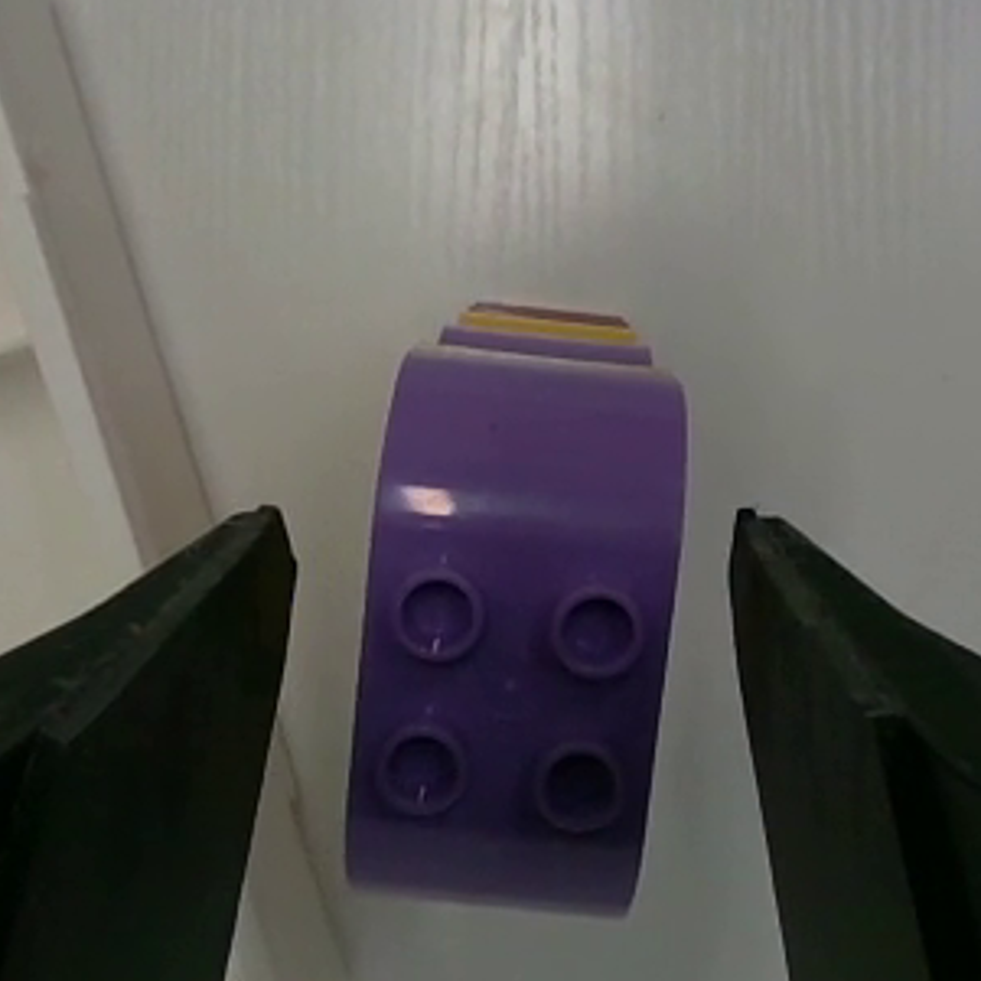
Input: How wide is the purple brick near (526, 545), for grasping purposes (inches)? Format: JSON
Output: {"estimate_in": 1.2}
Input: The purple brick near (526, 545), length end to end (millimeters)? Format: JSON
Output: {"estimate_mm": 60}
